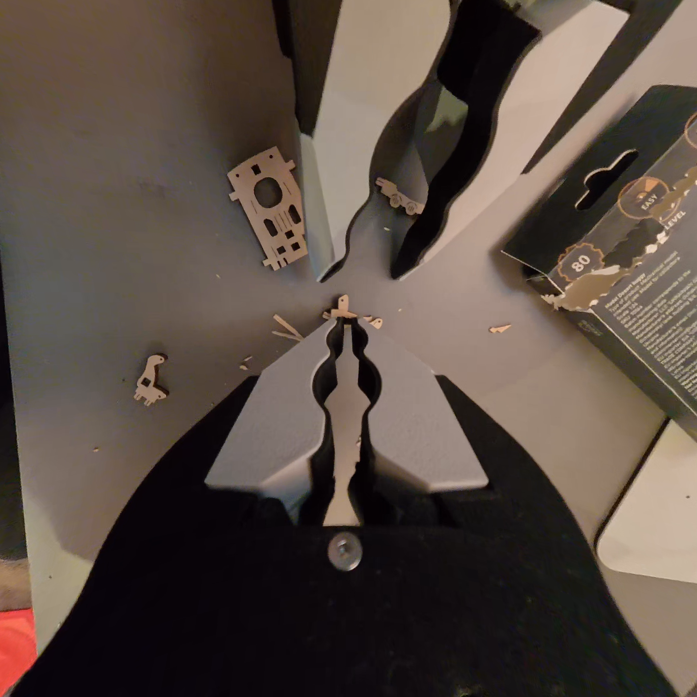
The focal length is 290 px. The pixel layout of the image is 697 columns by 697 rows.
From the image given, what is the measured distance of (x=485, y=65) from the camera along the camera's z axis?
0.275 feet

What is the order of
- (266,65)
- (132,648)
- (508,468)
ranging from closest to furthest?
(132,648) < (508,468) < (266,65)

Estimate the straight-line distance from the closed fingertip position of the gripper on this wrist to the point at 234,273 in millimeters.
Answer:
65

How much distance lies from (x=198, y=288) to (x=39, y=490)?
0.171m

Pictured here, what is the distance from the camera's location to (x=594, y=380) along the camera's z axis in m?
0.179

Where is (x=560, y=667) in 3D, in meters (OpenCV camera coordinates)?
(0.028, 0.042, 0.038)

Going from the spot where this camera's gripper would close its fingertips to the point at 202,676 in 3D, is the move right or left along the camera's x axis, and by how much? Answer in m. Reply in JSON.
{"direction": "left", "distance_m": 0.019}

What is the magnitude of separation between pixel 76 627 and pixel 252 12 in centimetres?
19.9

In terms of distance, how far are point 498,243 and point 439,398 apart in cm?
11.0

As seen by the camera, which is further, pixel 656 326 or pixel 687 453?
pixel 687 453

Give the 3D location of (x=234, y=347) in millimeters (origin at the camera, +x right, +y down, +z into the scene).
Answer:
(-64, 0, 164)

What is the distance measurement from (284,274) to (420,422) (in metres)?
0.110

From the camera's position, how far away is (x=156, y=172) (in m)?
0.138

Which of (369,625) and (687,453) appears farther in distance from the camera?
(687,453)

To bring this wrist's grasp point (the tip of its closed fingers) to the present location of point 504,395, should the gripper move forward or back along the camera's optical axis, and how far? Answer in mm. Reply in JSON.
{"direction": "forward", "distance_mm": 27}

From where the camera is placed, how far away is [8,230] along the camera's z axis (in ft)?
0.466

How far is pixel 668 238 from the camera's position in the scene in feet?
0.422

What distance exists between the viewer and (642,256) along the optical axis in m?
0.131

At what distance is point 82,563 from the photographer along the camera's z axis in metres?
0.203

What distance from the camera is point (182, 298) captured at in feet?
0.510

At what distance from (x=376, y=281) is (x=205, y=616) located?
5.58 inches

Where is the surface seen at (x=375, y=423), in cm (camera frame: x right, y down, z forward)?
(0.7, 2.0, 7.8)

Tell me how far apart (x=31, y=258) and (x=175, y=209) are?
7.7cm

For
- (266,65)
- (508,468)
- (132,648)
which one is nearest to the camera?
(132,648)

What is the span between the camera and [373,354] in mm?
105

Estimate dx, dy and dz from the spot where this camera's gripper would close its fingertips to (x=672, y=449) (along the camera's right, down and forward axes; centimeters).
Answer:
(21.2, 8.1, 3.9)

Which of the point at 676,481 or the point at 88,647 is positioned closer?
the point at 88,647
